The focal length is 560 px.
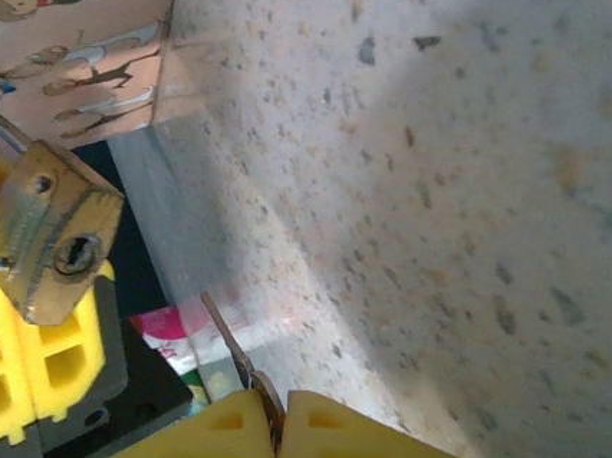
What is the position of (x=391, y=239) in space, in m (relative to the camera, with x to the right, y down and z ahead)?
(0.012, 0.001, 0.079)

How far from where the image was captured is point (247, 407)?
84 millimetres

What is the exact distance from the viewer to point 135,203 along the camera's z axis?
581 millimetres

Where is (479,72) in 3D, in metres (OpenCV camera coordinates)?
(0.016, -0.014, 0.052)

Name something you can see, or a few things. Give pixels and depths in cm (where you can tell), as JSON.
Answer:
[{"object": "key", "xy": [229, 336]}, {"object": "padlock", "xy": [51, 231], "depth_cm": 10.3}]

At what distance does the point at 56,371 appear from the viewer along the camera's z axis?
13.8cm

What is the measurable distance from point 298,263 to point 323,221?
0.025 meters

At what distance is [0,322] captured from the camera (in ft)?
0.402

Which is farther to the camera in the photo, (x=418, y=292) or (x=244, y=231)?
(x=244, y=231)

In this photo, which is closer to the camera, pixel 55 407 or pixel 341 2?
pixel 341 2

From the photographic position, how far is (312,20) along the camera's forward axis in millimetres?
77

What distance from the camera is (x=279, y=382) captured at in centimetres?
19.1

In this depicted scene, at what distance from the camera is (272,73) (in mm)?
98

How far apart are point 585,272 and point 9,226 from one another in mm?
103

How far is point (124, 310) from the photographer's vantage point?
70.0 cm

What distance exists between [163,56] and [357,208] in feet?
0.387

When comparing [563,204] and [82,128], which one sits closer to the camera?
[563,204]

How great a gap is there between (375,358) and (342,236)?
0.076 ft
